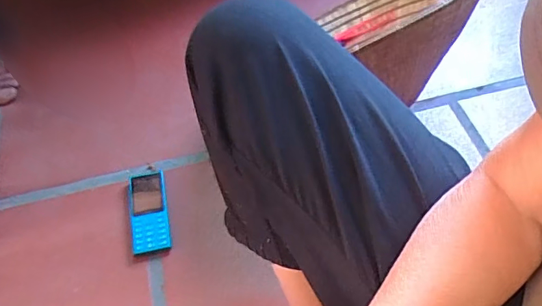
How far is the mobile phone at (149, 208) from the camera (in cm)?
65.4
